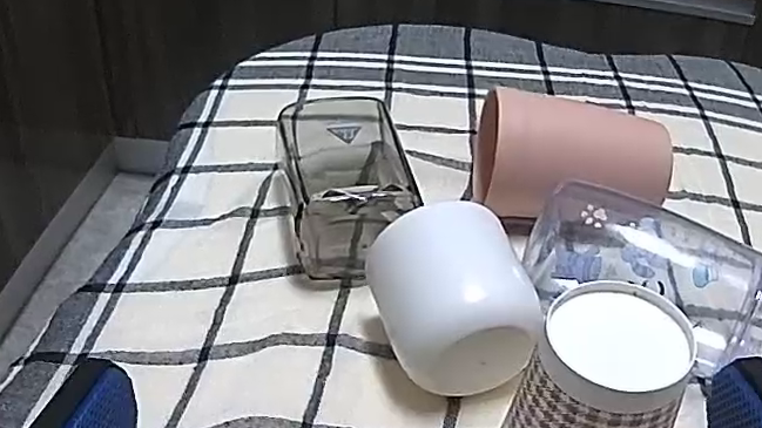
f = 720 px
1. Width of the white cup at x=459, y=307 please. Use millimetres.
63 millimetres.
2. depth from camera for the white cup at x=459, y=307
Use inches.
11.0 inches.
